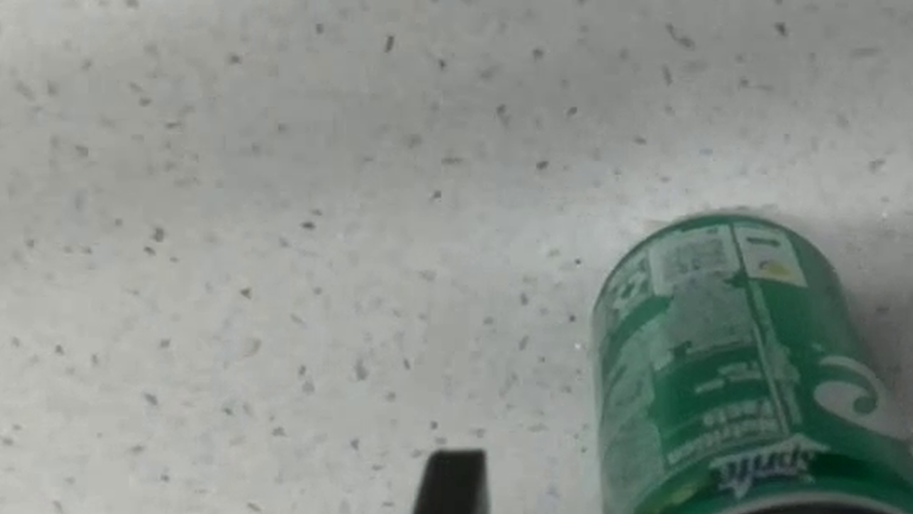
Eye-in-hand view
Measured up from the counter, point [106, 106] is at 0.00 metres.
